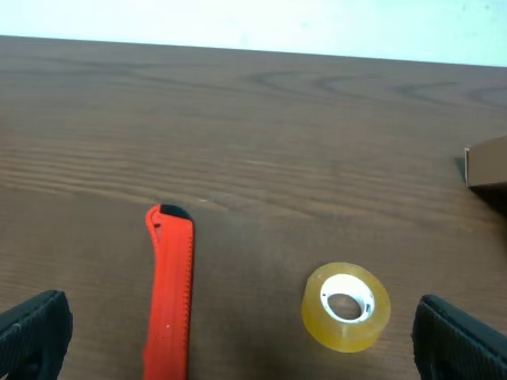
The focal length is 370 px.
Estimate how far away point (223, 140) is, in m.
0.393
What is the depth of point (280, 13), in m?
0.523
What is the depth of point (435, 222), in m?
0.312
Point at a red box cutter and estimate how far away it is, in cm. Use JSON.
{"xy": [169, 222], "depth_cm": 28.2}
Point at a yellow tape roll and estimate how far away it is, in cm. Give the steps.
Position in the image: (343, 335)
Opposite edges: (307, 282), (381, 331)
Apparent span = √((381 − 307)² + (331 − 282)²) = 89 px
Real span ≈ 5.3 cm
Distance = focal length × real span / apparent span = 370 × 5.3 / 89 = 22.0 cm
